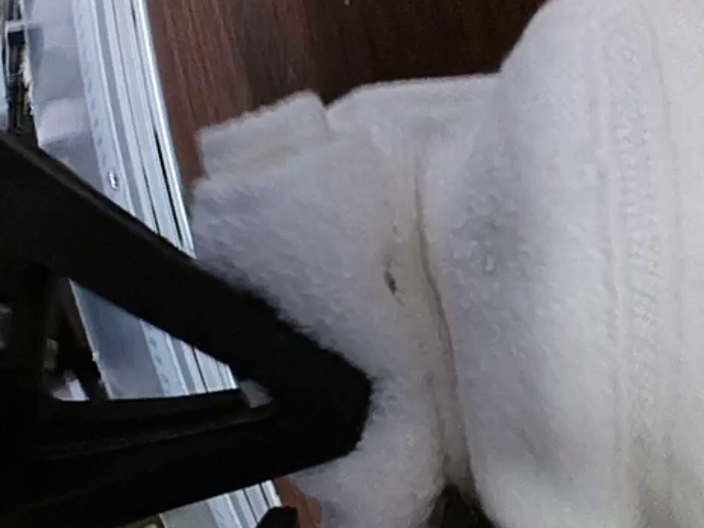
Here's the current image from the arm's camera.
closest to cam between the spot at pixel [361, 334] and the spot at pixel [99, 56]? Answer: spot at pixel [361, 334]
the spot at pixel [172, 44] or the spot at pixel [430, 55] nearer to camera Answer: spot at pixel [430, 55]
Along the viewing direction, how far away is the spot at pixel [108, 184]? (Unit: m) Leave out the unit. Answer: 0.301
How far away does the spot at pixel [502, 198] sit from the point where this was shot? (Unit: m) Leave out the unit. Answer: 0.077
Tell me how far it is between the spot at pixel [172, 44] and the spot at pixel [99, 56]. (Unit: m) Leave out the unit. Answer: 0.119
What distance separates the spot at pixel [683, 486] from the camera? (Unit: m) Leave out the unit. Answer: 0.066
